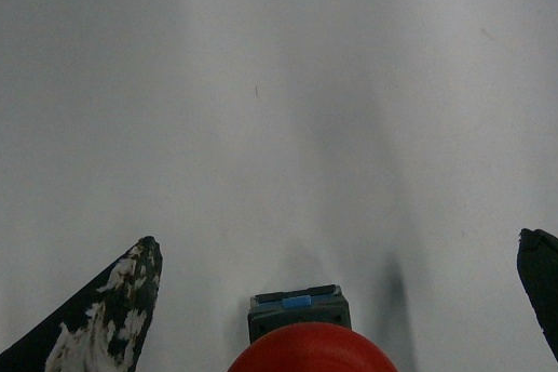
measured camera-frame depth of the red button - 8 cm
